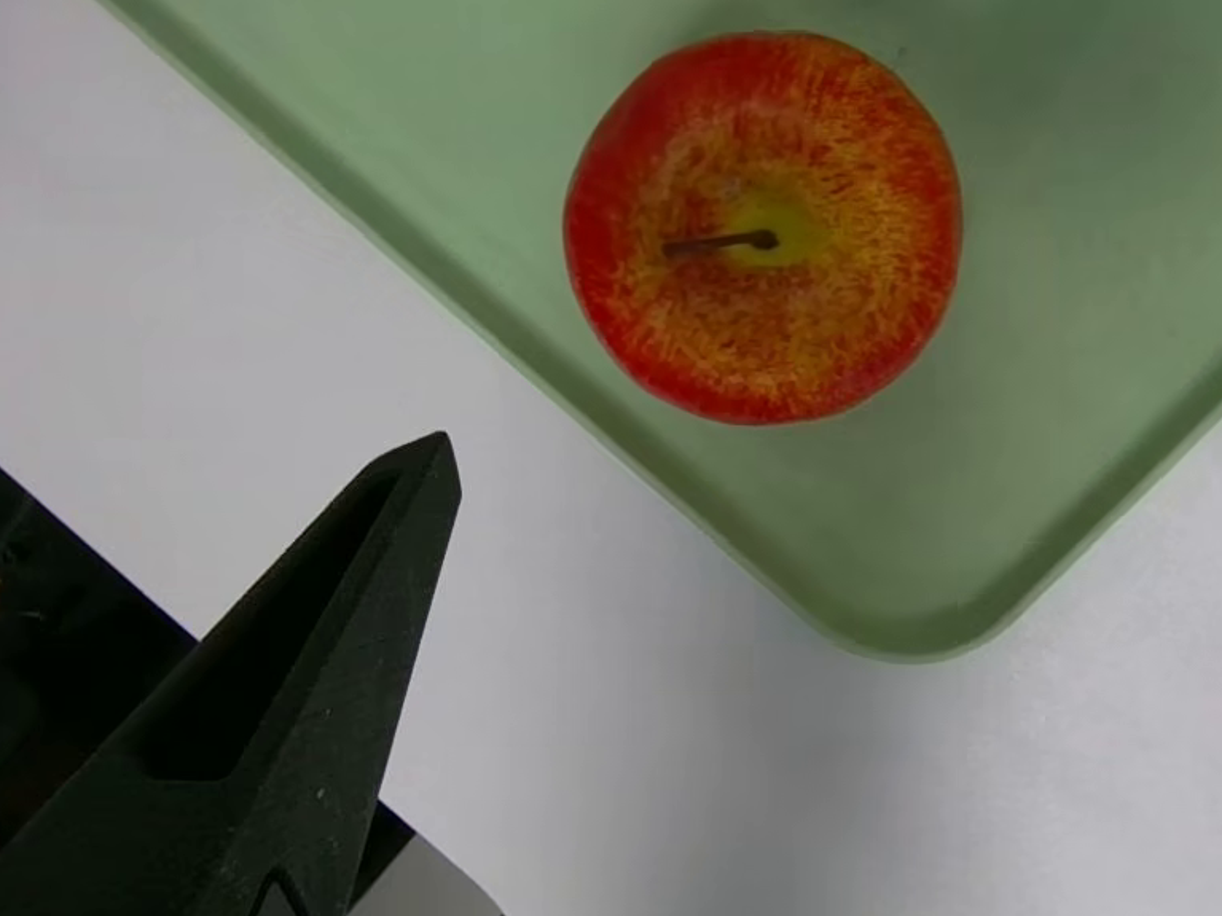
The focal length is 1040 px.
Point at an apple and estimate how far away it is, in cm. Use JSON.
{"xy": [763, 187], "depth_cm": 18.5}
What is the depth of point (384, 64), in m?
0.260
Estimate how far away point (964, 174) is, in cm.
23.9
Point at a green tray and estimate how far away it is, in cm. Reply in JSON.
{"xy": [1218, 94], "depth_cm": 22.5}
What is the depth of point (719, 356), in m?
0.191
